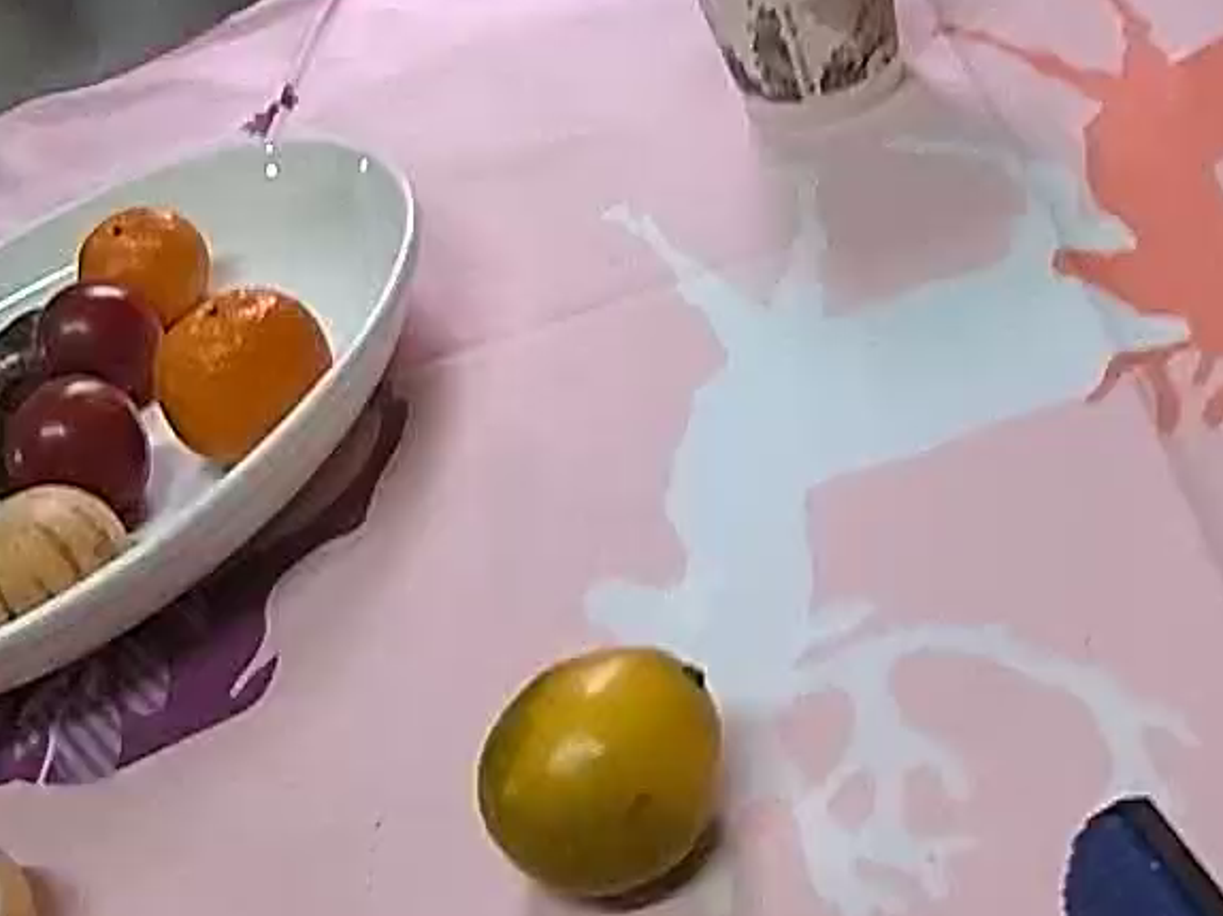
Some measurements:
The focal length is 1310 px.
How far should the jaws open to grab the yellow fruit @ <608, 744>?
About 0.038 meters, judging by the image.
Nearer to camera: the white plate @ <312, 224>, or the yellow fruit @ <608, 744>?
Looks like the yellow fruit.
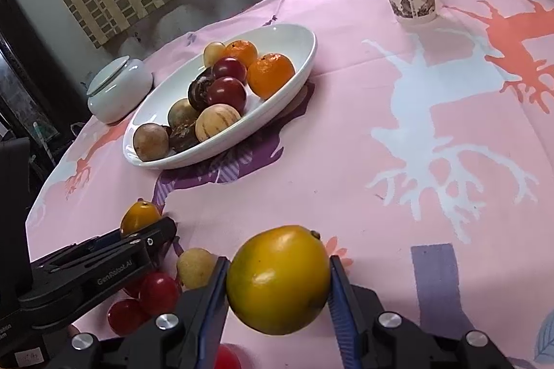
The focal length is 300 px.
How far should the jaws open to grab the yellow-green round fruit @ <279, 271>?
About 0.037 meters, judging by the image.
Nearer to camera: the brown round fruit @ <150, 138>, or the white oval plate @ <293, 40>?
Looks like the brown round fruit.
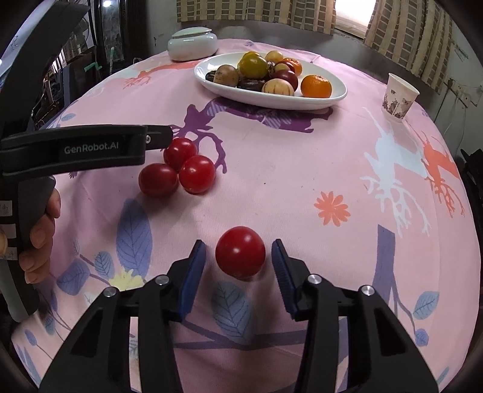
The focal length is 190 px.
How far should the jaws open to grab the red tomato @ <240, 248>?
About 0.030 meters, judging by the image.
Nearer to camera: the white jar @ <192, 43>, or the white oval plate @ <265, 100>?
Looks like the white oval plate.
